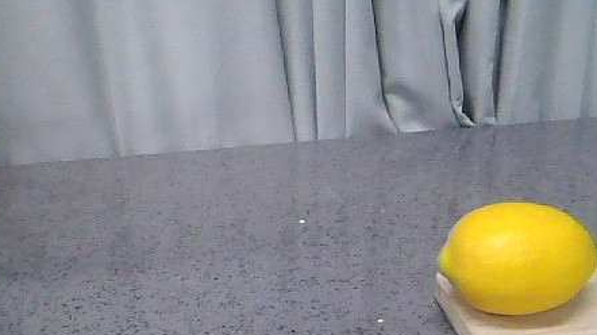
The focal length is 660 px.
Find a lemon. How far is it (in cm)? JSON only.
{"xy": [517, 258], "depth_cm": 36.5}
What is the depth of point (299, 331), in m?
0.43
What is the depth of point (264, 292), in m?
0.47
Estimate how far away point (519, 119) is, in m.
0.78
